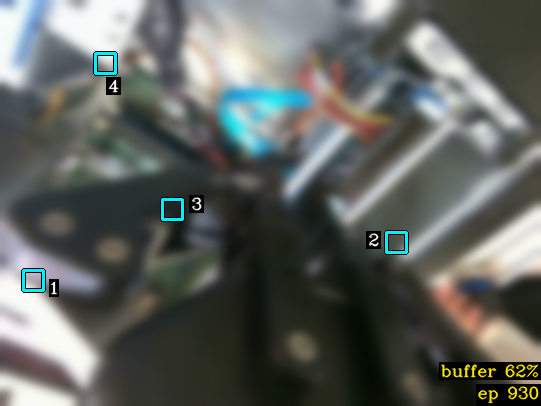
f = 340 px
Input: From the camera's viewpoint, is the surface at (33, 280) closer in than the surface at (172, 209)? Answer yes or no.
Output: Yes
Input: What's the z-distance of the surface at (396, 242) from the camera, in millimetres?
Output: 256
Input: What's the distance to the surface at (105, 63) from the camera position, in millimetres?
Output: 156
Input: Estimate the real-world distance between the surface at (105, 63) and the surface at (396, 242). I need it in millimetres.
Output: 223
